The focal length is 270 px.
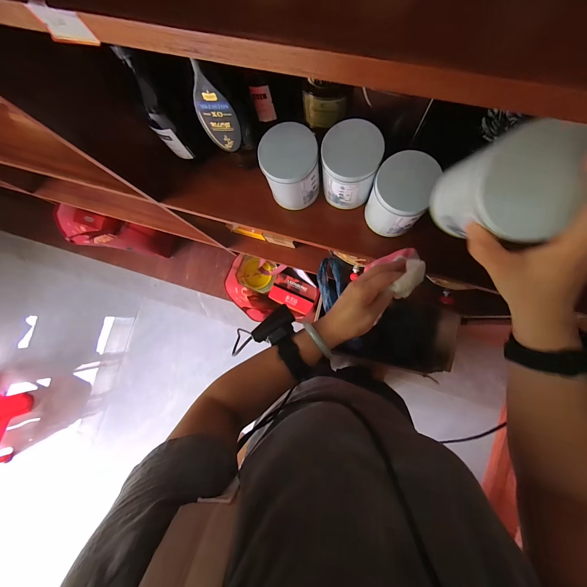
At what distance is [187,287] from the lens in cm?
138.6

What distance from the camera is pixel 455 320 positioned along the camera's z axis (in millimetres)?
916

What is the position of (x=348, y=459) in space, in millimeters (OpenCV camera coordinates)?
(50, 150, 242)

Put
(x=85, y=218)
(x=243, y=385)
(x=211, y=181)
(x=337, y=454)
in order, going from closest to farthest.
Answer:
(x=337, y=454), (x=243, y=385), (x=211, y=181), (x=85, y=218)

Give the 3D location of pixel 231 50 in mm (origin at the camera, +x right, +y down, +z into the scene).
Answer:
(-38, -147, 163)

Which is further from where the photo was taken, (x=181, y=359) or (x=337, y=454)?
(x=181, y=359)

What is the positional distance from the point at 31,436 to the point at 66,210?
125.9 centimetres

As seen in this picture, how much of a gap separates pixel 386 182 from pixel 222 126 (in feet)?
1.033

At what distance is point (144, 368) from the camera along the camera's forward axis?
4.531 ft

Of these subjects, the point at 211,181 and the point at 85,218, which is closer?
the point at 211,181

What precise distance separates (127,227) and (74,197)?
20.8cm

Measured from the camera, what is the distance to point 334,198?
511 millimetres

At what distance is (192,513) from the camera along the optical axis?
0.613 feet

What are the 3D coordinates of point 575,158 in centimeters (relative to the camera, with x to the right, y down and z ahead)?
(22.9, -11.0, 21.8)

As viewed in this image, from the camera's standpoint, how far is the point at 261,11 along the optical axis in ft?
1.025

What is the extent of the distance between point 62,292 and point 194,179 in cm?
148.2

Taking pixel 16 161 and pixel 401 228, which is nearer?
pixel 401 228

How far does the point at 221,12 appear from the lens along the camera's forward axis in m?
0.310

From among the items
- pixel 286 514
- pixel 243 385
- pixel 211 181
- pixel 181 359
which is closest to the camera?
pixel 286 514

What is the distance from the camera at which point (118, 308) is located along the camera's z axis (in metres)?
1.478

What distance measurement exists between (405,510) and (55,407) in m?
1.979

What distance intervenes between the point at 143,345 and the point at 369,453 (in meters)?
1.422

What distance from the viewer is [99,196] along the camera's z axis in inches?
41.10
